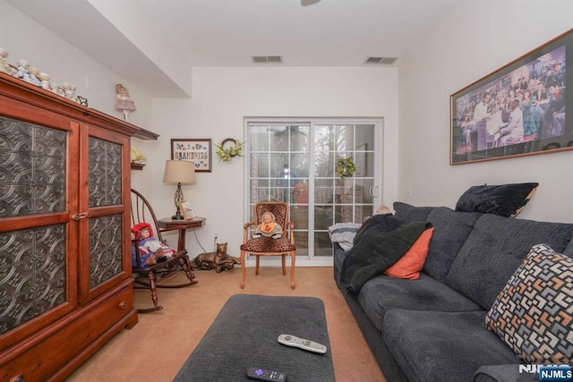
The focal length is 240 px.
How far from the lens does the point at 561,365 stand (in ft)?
2.41

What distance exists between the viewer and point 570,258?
905mm

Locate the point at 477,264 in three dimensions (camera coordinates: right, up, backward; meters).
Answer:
(1.09, -0.42, -1.36)

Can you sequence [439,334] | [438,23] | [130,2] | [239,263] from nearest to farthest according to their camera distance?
[439,334] → [130,2] → [438,23] → [239,263]

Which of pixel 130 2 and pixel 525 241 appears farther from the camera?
pixel 130 2

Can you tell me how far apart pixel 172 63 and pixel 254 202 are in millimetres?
1994

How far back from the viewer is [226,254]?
3225 millimetres

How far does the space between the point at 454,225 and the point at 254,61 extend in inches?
115

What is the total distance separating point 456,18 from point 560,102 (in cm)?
135

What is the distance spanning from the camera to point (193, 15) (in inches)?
91.3

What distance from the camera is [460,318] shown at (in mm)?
1176

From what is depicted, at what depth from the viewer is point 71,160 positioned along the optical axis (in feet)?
4.60

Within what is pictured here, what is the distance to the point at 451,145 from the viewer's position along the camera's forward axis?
7.32 ft

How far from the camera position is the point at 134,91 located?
9.71 feet

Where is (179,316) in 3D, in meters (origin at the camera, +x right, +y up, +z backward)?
(-0.93, -1.09, -2.08)

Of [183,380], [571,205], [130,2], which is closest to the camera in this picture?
[183,380]

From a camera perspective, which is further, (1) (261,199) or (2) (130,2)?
(1) (261,199)

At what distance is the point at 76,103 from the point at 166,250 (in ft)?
4.85

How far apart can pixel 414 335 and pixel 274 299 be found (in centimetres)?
74

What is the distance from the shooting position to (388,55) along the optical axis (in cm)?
302

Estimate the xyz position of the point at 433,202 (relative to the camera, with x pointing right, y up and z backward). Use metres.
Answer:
(1.56, -0.12, -2.54)

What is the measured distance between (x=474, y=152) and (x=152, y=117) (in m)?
3.73

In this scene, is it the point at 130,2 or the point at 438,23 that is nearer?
the point at 130,2
